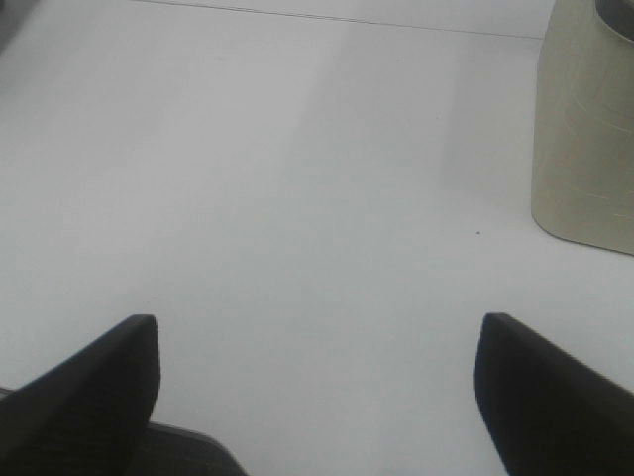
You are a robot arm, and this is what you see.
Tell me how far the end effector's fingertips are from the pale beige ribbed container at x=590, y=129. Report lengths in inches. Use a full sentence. The gap from the gripper tips to the pale beige ribbed container at x=590, y=129 is around 12.8 inches.
